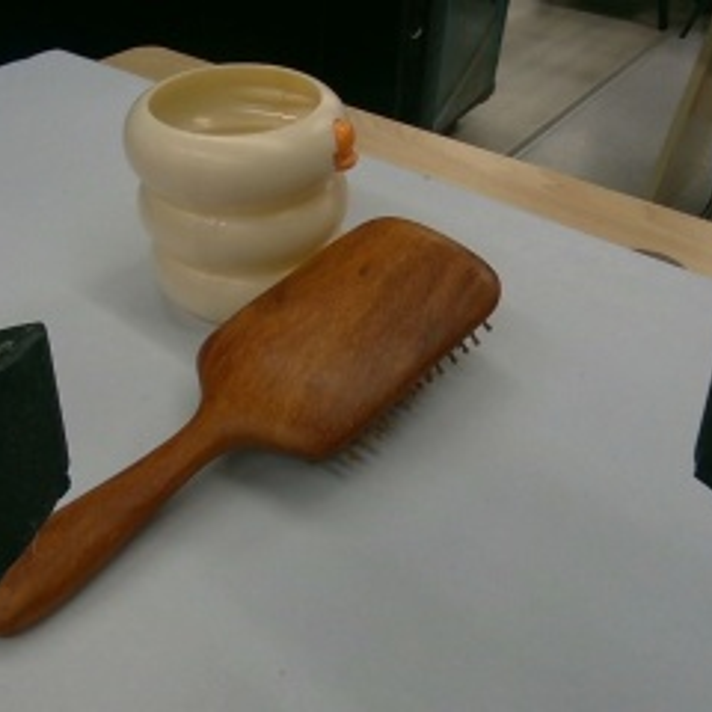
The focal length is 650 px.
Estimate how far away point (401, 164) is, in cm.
48.2
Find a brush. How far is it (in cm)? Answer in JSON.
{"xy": [333, 345], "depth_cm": 25.6}
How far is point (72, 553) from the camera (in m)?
0.22
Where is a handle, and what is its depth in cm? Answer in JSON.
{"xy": [96, 523], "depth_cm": 22.7}
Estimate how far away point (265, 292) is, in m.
0.32
